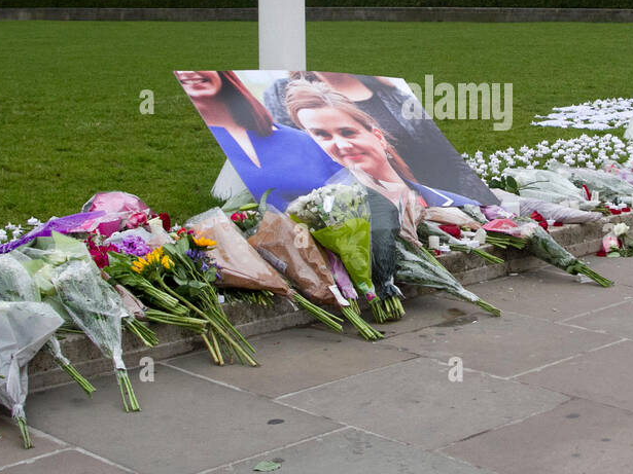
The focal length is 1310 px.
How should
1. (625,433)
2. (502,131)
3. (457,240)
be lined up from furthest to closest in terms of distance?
(502,131) > (457,240) > (625,433)

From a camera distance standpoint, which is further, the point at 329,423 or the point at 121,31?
the point at 121,31

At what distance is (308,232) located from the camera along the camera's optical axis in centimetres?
555

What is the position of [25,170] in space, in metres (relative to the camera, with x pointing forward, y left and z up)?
(8.40, 1.81, 0.42)

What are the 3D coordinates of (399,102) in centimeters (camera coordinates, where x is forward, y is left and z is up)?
(741, -47, 77)

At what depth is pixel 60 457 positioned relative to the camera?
4.08m

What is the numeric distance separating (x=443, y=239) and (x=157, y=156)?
3.28 m

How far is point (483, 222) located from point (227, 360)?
6.37ft

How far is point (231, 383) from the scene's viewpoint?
480 centimetres

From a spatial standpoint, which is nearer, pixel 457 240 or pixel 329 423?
pixel 329 423

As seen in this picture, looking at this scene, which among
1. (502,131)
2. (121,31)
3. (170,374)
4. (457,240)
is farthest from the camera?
(121,31)

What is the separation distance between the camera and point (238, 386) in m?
4.75

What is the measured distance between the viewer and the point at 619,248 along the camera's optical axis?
666 cm

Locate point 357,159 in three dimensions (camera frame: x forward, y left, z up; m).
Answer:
(6.65, -0.21, 0.39)

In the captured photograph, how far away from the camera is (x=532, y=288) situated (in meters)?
6.08

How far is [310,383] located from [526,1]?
1242 inches

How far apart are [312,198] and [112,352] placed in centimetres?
134

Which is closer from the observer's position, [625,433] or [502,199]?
[625,433]

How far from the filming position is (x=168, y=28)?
104ft

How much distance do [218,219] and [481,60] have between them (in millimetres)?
13237

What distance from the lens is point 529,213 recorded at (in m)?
6.79

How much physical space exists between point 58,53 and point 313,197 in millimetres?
15437

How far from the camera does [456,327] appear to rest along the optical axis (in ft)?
17.8
